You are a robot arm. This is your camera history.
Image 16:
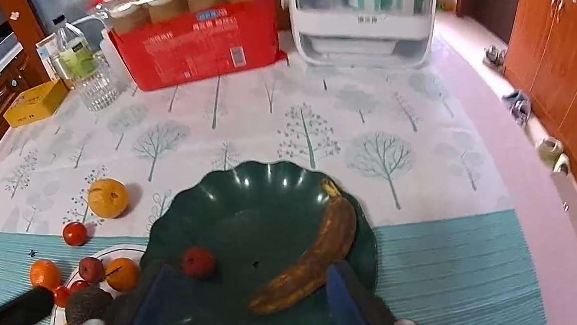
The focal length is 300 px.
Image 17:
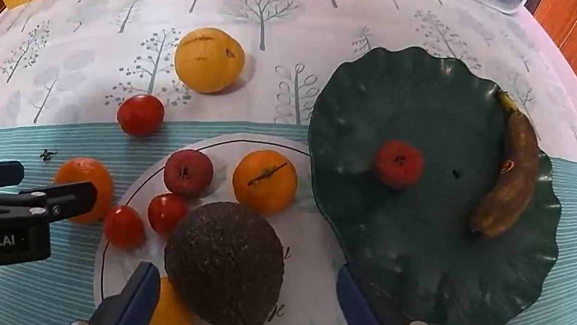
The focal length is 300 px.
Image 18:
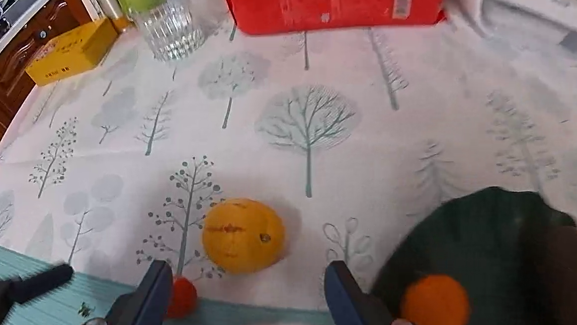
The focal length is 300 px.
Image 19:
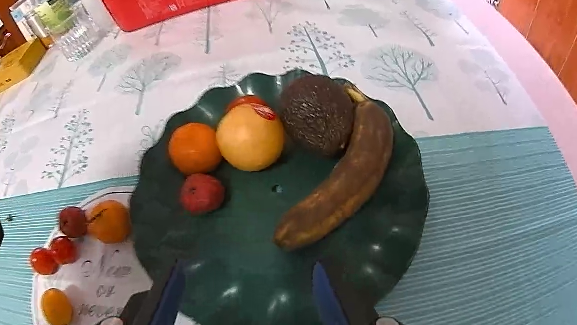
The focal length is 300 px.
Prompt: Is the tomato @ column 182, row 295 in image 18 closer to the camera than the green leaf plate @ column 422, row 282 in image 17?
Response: no

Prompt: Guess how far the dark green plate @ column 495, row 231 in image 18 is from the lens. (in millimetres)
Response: 168 mm

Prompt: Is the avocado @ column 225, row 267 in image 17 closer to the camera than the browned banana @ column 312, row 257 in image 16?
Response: yes

